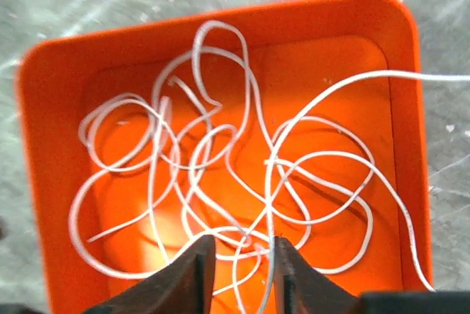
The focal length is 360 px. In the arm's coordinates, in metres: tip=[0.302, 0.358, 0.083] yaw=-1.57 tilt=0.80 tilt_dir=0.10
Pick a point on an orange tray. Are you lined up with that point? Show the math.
Orange tray: at (319, 41)
Going straight down, the gripper lands at: (261, 221)
Offset right in the image ≈ 0.033 m
Offset up in the image ≈ 0.103 m
Image right, in the arm's axes = (cos(yaw), sin(yaw)) = (cos(-1.57), sin(-1.57)) = (0.001, -1.000)
Image up, in the arm's axes = (-sin(yaw), cos(yaw)) = (1.000, 0.001)
Move = offset right * image right + offset up * image up = 0.033 * (0.001, -1.000) + 0.103 * (1.000, 0.001) = (0.103, -0.033) m
Target = tip + move = (0.302, 0.358) + (0.103, -0.033) = (0.405, 0.325) m
Length of the move = sqrt(0.103^2 + (-0.033)^2) = 0.108 m
Lined up (within 0.02 m)? 0.108 >= 0.02, so no
